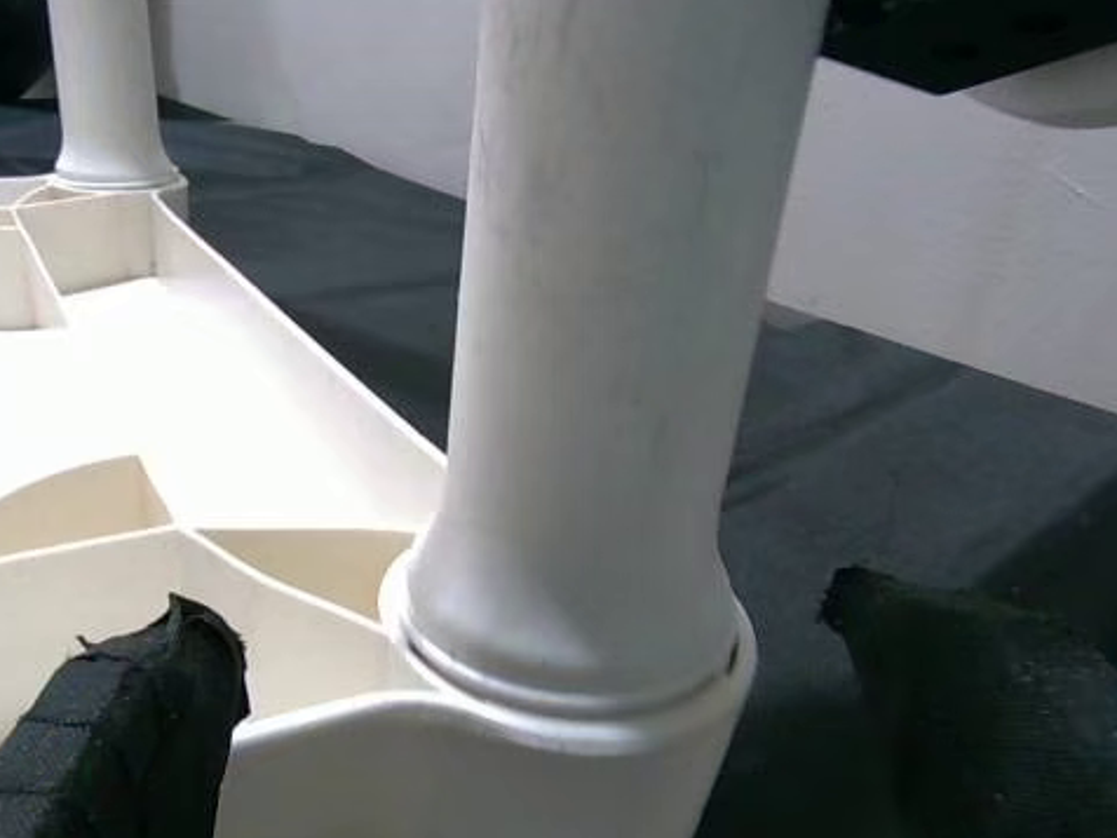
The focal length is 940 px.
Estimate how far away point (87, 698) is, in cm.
7.8
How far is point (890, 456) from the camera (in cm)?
33.3
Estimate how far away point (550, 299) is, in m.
0.118
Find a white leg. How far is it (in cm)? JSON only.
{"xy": [641, 109], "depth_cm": 10.7}
